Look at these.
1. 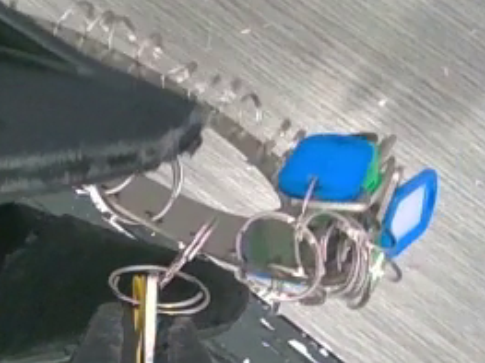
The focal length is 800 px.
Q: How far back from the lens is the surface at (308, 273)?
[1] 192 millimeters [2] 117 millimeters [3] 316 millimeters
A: [1] 192 millimeters
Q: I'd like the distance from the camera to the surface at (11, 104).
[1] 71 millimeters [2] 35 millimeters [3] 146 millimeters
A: [3] 146 millimeters
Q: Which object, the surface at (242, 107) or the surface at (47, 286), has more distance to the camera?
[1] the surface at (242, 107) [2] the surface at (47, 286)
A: [1] the surface at (242, 107)
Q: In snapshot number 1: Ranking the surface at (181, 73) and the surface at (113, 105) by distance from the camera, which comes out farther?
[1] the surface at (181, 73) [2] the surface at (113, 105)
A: [1] the surface at (181, 73)
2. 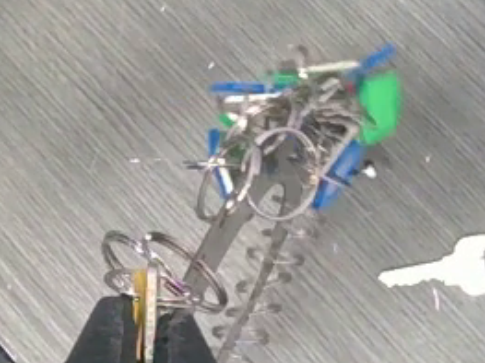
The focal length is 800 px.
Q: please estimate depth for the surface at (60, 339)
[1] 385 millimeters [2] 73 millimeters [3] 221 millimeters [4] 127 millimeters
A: [1] 385 millimeters
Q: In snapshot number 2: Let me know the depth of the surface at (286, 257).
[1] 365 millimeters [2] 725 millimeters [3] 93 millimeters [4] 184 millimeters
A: [1] 365 millimeters
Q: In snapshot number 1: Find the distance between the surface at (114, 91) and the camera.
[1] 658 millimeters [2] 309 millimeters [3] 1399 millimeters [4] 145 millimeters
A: [4] 145 millimeters
